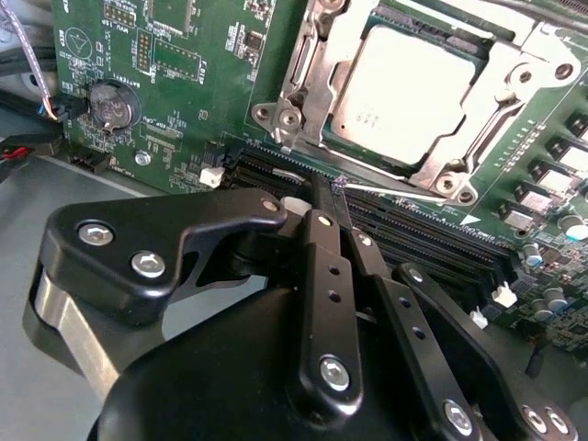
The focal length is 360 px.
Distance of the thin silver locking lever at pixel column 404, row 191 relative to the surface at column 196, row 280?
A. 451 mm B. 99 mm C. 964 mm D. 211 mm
B
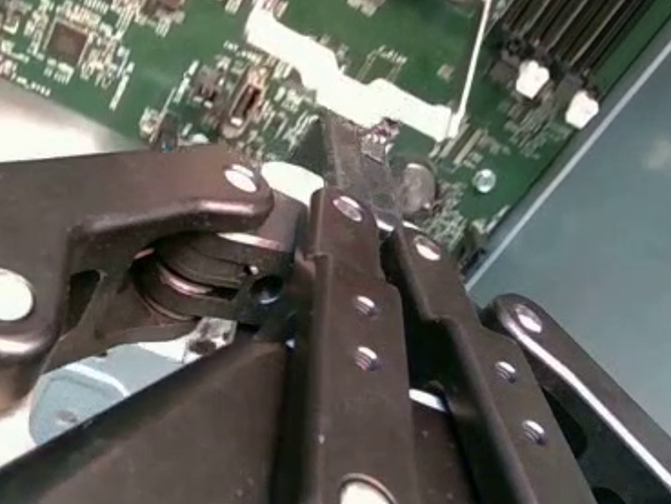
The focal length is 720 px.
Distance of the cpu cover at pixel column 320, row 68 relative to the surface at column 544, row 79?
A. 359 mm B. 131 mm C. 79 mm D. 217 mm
C
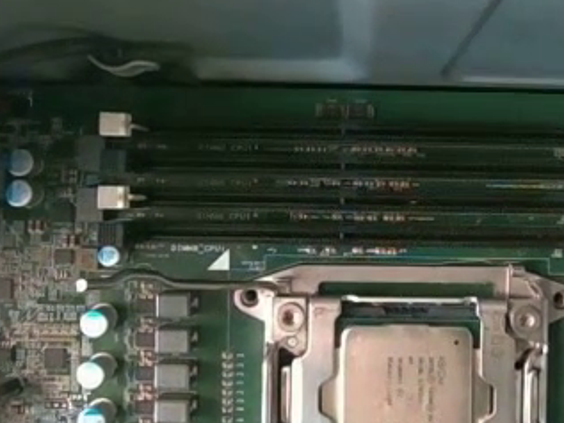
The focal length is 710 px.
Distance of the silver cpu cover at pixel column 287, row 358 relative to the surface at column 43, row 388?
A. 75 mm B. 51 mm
A
